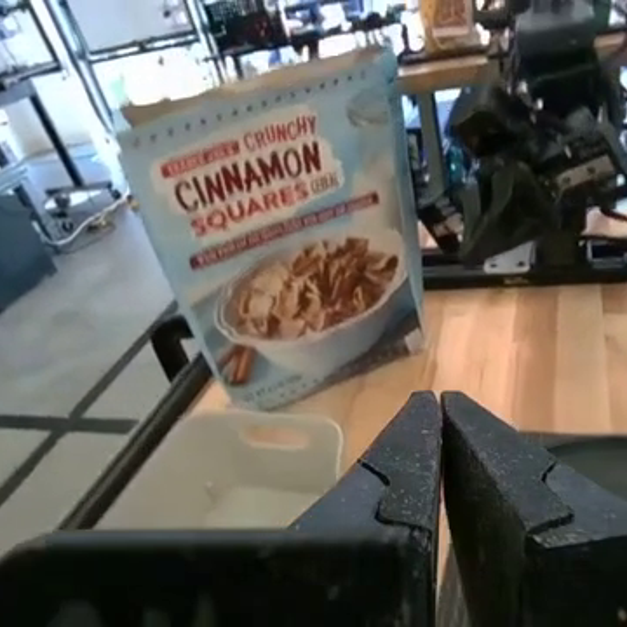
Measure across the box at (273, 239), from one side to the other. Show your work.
Physical size ≈ 21.4 cm
Edge pixels: (164, 268), (412, 203)
Apparent size = √((412 − 164)² + (268 − 203)²) = 256 px
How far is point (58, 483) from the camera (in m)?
1.815
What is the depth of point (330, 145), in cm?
43.8
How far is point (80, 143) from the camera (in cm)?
463.2
